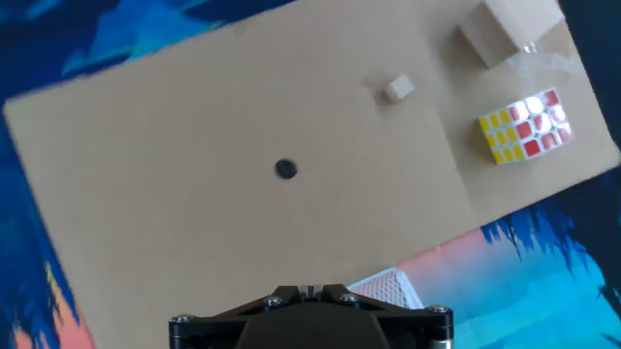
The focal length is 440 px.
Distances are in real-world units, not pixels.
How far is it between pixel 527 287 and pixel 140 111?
44.3 centimetres

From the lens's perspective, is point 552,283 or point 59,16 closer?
point 59,16

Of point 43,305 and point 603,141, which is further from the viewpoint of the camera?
point 603,141

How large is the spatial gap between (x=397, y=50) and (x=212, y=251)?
0.283m

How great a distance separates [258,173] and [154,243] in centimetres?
12.2

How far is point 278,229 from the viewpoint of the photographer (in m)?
0.443

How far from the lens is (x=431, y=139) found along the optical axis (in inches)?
18.30

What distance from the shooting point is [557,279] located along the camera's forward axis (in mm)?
478

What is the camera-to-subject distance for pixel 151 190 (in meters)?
0.430

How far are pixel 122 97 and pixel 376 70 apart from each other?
25.8 centimetres

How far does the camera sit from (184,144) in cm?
43.6

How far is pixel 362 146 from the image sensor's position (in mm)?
456

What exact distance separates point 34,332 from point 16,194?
0.131 m

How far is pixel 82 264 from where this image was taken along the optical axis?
41.9 cm

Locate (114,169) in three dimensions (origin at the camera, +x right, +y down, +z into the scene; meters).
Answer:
(-0.195, -0.011, 0.427)

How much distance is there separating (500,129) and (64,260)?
44.1cm

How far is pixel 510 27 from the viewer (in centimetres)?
41.6

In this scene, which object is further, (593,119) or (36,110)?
(593,119)

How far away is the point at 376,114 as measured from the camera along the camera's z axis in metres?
0.460

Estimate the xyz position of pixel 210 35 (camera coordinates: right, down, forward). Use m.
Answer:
(-0.106, -0.148, 0.446)

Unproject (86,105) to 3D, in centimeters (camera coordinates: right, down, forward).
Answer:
(-22.1, -7.3, 42.8)
